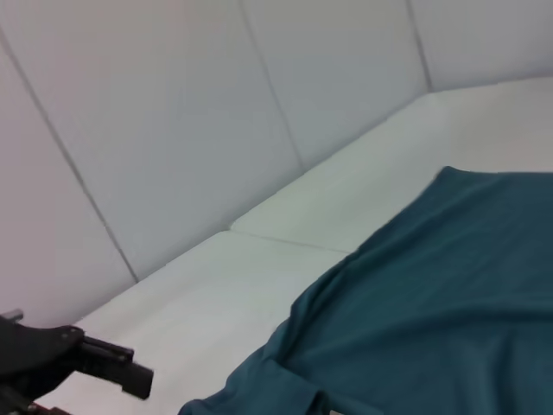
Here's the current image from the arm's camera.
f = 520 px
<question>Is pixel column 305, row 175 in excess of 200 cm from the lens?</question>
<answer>no</answer>
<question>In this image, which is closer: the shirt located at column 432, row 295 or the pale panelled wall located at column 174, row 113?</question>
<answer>the shirt</answer>
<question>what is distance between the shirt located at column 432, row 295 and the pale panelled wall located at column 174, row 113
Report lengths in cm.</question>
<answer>approx. 57.2 cm</answer>
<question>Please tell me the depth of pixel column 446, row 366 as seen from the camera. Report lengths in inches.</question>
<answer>approx. 16.3 in</answer>
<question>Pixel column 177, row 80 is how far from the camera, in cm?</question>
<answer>approx. 89.7 cm</answer>
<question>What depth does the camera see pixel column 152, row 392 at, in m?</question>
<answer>approx. 0.573 m</answer>
